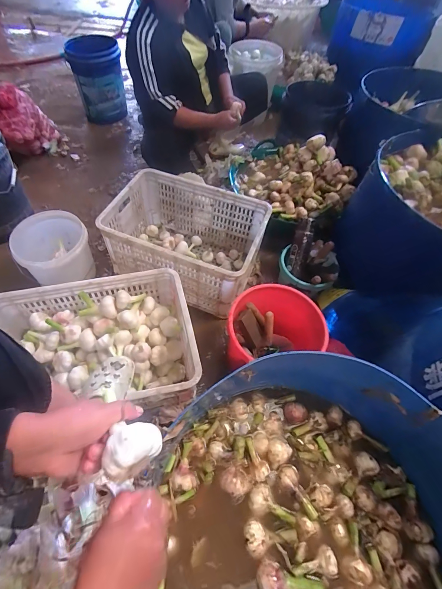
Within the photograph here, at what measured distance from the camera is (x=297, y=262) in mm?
1113

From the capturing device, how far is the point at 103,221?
0.963 meters

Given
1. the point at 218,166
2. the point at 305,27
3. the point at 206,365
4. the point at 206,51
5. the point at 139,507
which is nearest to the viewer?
the point at 139,507

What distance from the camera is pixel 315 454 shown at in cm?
70.5

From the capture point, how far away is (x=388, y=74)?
139.2cm

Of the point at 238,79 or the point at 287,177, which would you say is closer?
the point at 287,177

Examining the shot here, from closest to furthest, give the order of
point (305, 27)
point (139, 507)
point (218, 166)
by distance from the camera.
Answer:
point (139, 507) → point (218, 166) → point (305, 27)

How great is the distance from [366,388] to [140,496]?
51.4cm

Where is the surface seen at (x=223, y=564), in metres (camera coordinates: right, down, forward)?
(0.000, 0.530, 0.593)

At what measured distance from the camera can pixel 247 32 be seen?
1.781 m

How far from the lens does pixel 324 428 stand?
0.743 m

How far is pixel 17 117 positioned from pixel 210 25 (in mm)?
1080

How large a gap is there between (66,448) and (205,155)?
166.7 centimetres

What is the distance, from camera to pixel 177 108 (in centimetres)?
116.0

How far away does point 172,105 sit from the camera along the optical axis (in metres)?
1.154

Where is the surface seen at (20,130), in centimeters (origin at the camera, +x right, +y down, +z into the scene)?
(-104.8, -85.9, 142.5)

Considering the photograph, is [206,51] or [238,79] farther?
[238,79]

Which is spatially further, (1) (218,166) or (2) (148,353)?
(1) (218,166)

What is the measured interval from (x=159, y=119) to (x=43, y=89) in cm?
168.0

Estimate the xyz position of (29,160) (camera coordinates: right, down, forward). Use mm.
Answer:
(-1075, -751, 1537)

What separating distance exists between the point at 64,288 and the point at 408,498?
0.971 metres

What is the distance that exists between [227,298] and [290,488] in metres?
0.547

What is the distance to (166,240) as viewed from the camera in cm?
123.3
